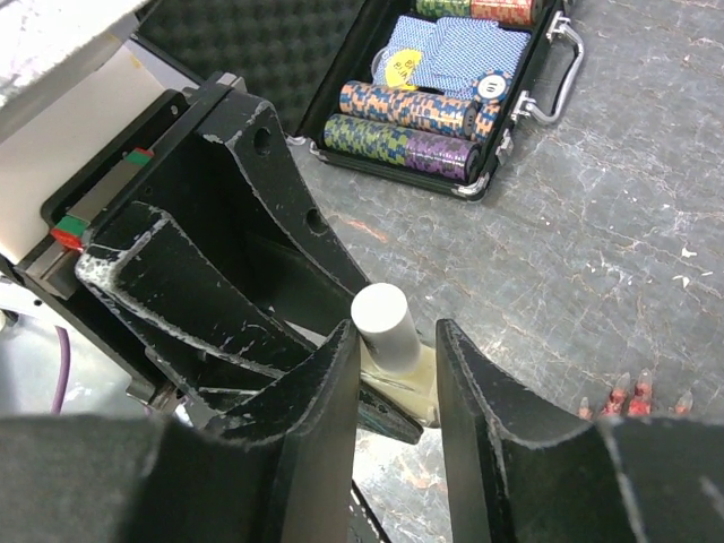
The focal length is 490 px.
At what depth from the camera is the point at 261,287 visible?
190 mm

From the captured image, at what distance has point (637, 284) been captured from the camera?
394 millimetres

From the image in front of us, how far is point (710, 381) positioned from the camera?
350 mm

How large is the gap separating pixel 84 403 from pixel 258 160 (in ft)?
1.961

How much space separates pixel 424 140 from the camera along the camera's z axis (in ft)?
1.560

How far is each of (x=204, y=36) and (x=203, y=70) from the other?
3.2 centimetres

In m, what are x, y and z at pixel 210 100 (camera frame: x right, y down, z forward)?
(-0.041, -0.047, 0.138)

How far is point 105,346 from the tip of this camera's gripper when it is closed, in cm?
8.7

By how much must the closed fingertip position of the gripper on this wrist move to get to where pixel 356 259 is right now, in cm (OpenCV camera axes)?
(-1.5, -3.0, 36.9)

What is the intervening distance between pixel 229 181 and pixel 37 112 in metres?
0.047

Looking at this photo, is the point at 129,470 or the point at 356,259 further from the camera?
the point at 356,259

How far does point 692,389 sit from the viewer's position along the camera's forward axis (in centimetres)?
35.4

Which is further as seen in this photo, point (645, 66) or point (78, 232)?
point (645, 66)

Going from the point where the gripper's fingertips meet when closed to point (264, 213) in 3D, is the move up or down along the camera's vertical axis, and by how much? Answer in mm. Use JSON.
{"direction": "up", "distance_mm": 34}

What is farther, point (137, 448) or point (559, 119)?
point (559, 119)

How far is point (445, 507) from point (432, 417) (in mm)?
283

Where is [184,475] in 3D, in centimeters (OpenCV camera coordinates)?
(-1.3, 1.5, 3.8)

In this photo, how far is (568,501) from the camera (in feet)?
0.131

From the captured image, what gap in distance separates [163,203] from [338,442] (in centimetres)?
7.8

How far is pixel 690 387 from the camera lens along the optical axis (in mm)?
355

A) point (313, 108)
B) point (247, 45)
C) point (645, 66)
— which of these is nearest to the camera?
point (645, 66)

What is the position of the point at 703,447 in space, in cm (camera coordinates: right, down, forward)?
(2.3, 1.2, 3.1)

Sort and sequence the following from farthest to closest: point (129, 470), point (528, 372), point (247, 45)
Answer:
point (247, 45)
point (528, 372)
point (129, 470)

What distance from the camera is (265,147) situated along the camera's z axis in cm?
14.2

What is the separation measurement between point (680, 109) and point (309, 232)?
43.1 cm

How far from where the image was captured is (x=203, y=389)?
0.549ft

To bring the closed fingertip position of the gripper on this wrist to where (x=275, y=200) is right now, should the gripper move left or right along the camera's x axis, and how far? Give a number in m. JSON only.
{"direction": "left", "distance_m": 0.037}
